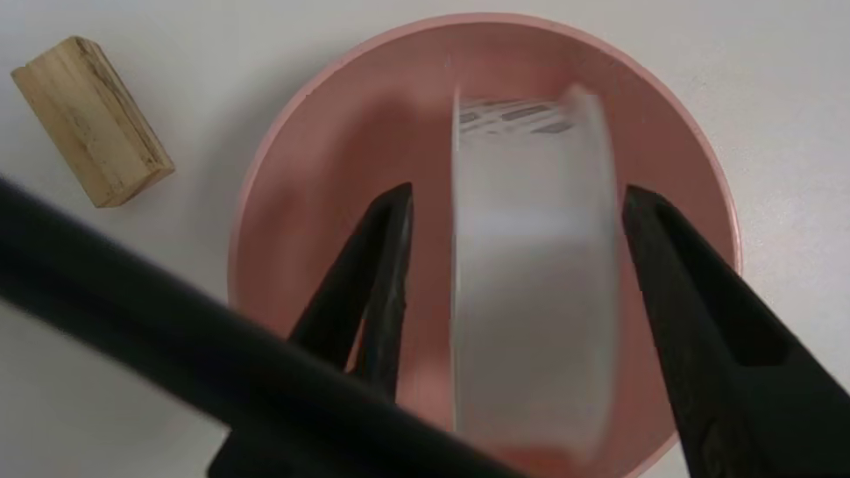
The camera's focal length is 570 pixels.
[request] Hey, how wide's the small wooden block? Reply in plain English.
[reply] Something like 1.3 inches.
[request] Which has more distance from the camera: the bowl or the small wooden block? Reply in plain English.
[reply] The small wooden block is further away.
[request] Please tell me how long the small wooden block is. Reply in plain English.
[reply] Somewhere around 2.5 inches.
